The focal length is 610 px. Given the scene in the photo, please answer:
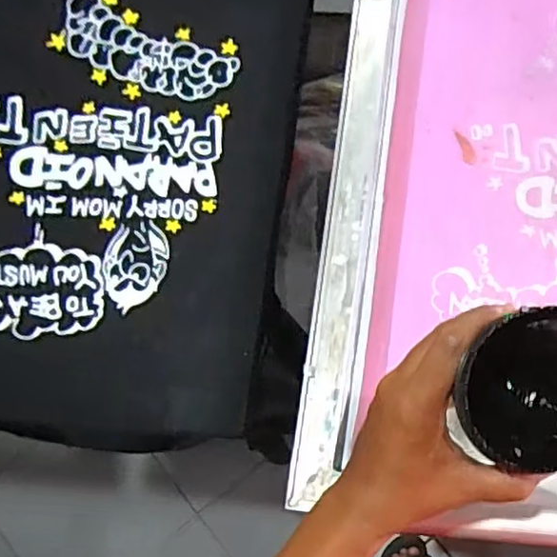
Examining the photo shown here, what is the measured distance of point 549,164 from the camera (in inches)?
22.14

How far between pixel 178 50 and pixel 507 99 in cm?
32.7

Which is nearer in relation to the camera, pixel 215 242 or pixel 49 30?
pixel 215 242

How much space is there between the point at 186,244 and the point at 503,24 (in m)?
0.368

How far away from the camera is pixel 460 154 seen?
58.9 centimetres

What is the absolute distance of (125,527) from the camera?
1.492 meters

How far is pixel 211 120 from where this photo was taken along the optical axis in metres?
0.672

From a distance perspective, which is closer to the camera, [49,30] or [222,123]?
[222,123]

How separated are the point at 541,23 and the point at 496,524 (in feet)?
1.573

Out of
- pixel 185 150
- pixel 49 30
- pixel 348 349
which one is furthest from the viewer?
pixel 49 30

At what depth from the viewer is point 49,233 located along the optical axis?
26.35 inches

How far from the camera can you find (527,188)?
0.561 meters

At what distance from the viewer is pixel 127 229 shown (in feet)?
2.137

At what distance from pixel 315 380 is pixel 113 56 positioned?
0.402m

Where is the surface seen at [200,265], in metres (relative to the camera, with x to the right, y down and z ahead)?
(-0.064, -0.005, 0.616)

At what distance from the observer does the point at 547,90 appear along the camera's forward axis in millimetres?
588

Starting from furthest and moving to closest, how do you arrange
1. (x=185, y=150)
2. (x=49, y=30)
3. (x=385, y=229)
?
(x=49, y=30) → (x=185, y=150) → (x=385, y=229)

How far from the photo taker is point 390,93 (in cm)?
63.0

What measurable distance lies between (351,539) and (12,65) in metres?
0.612

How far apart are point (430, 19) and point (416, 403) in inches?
18.18

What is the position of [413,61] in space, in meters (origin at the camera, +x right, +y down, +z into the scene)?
(0.137, -0.201, 0.636)

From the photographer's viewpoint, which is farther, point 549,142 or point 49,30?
point 49,30

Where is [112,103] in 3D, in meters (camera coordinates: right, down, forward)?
(-0.147, -0.157, 0.710)
